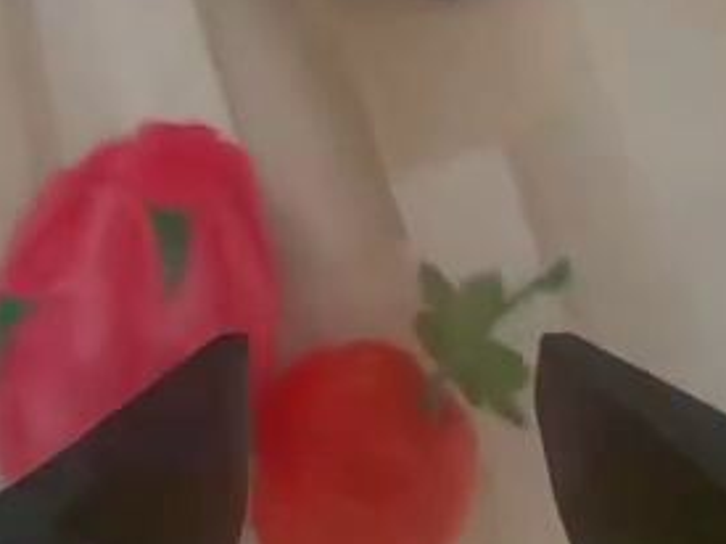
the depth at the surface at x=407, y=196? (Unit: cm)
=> Estimated at 16.6 centimetres.
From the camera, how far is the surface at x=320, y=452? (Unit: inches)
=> Looks like 5.2 inches.
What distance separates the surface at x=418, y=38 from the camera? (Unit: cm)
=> It's about 16.8 centimetres away.
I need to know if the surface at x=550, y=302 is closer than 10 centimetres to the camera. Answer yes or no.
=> no
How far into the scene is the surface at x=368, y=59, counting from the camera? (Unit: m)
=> Its depth is about 0.168 metres.
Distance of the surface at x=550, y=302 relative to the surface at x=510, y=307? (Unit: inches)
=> roughly 0.3 inches
